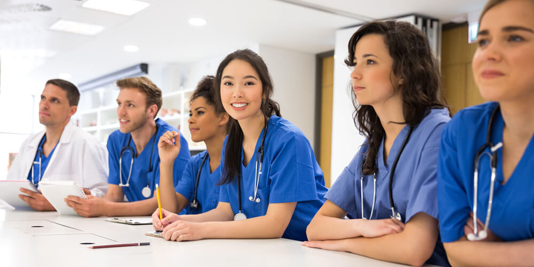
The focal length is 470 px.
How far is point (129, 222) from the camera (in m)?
2.166
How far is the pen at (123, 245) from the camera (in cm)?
147.3
